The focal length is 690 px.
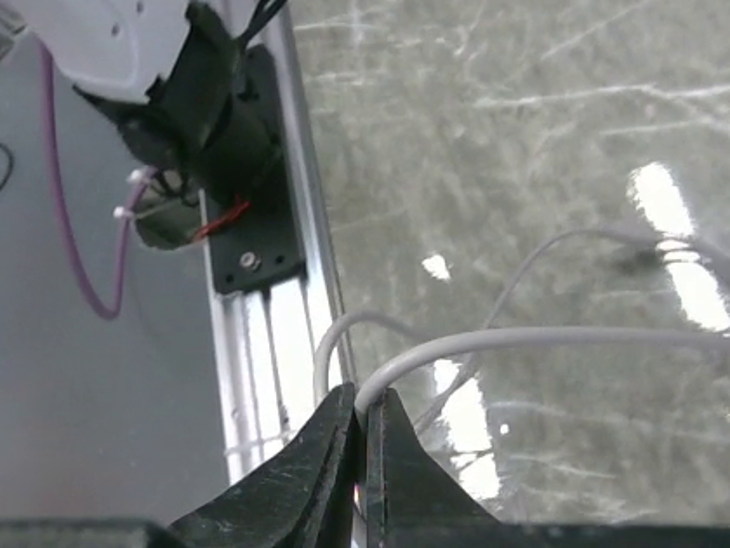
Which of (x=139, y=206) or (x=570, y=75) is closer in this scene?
(x=570, y=75)

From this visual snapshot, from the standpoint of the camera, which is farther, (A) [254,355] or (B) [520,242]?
(A) [254,355]

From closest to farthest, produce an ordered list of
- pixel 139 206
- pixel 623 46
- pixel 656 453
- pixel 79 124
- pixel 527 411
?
pixel 656 453, pixel 527 411, pixel 623 46, pixel 139 206, pixel 79 124

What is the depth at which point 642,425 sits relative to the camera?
1.157ft

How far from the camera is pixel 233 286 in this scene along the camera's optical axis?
479 mm

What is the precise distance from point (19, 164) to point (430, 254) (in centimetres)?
41.3

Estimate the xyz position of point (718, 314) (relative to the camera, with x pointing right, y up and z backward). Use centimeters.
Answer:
(18.9, -2.1, -35.7)

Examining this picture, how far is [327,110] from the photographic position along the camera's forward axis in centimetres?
51.4

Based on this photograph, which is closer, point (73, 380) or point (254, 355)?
point (254, 355)

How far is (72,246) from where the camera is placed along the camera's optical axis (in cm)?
55.5

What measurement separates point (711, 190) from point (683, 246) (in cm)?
3.6

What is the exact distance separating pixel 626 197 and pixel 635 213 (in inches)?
0.45

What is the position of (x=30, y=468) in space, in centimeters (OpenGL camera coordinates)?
(-24.9, -14.5, -50.6)

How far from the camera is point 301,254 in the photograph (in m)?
0.468

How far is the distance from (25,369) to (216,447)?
0.647ft

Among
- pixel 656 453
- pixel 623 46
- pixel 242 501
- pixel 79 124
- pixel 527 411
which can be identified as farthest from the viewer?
pixel 79 124

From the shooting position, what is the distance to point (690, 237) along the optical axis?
37.6 centimetres

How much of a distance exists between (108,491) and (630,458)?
34.5 cm

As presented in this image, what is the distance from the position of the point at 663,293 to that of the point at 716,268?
1.21 inches

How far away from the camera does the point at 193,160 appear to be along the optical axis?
0.448m

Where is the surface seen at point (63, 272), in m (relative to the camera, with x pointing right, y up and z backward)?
(-0.245, 0.001, -0.562)

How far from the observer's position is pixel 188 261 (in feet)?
1.683

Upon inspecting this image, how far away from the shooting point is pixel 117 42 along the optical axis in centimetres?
34.3
